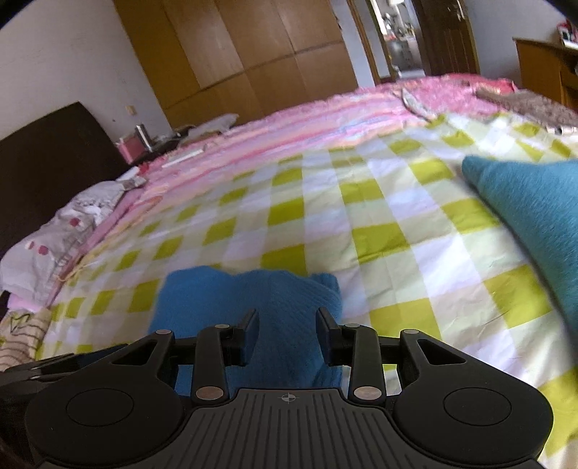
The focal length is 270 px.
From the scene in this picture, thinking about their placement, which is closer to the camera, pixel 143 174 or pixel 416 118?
pixel 416 118

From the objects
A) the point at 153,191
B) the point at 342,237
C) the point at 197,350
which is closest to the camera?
the point at 197,350

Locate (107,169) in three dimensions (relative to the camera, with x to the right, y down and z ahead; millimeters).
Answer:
(-1037, -455, 1225)

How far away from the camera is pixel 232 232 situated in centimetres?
39.7

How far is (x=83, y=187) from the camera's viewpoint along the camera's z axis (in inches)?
41.11

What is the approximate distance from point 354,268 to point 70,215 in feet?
2.99

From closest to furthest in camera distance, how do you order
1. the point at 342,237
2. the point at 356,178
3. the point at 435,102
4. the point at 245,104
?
the point at 342,237 → the point at 356,178 → the point at 435,102 → the point at 245,104

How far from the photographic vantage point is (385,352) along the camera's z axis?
0.276ft

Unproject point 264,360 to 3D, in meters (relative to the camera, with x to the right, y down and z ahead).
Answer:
(-0.016, 0.070, 0.159)

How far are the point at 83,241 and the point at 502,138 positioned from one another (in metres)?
1.09

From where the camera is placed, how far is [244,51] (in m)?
1.73

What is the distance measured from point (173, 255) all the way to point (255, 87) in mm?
2037

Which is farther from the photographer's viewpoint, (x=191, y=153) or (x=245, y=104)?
(x=245, y=104)

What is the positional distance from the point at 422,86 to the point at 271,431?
1.18 meters

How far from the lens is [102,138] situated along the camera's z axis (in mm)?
1201

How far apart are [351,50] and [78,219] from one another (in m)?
2.35

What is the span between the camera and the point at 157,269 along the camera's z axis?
398 millimetres

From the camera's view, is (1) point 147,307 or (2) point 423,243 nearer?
(2) point 423,243

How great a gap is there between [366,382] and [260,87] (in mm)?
2334

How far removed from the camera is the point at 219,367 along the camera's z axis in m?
0.07

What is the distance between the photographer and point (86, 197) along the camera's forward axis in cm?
78.2

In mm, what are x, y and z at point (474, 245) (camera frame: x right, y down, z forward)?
(182, -4, 221)

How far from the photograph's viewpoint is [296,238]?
333 mm
